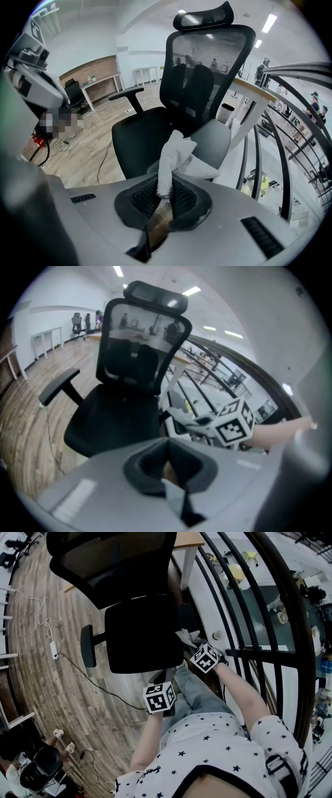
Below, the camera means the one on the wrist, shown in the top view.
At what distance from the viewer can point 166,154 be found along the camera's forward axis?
114mm

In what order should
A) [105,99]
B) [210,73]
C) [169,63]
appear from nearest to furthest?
[210,73]
[169,63]
[105,99]

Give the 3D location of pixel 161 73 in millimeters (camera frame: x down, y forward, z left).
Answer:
(-3130, 3381, 323)

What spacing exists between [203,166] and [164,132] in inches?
13.08

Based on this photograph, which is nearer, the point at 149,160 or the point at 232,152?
the point at 149,160

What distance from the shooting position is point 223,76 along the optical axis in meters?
0.23

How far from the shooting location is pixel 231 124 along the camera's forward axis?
109.4cm

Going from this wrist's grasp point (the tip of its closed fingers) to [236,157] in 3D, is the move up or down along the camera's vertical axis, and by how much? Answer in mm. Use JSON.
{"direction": "down", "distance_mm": 191}

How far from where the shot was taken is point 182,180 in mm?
80

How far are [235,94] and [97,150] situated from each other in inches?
174.20

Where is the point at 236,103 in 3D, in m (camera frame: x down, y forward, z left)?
(-1.003, 1.924, -2.198)

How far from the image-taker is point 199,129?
0.615ft

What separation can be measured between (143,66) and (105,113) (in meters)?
2.61

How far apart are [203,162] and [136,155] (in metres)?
0.30

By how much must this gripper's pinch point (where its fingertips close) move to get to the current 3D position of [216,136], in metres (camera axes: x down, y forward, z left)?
(-0.049, 0.060, -0.123)

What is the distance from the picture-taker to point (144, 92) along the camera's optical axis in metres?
2.26

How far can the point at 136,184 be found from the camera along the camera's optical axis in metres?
0.07

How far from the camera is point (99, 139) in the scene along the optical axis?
985mm

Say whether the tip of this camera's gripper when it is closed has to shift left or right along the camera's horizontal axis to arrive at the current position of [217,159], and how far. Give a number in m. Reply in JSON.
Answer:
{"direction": "right", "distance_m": 0.099}

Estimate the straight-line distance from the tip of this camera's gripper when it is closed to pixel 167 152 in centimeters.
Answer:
2.9

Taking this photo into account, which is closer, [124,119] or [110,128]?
[124,119]

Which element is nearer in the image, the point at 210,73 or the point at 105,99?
the point at 210,73

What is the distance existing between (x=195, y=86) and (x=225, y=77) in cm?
14.8

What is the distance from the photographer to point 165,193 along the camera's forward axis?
8.2cm

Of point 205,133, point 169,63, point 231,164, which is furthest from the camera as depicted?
point 231,164

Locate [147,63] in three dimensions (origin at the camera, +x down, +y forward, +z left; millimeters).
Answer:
(-3042, 2603, 845)

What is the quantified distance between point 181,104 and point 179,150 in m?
0.41
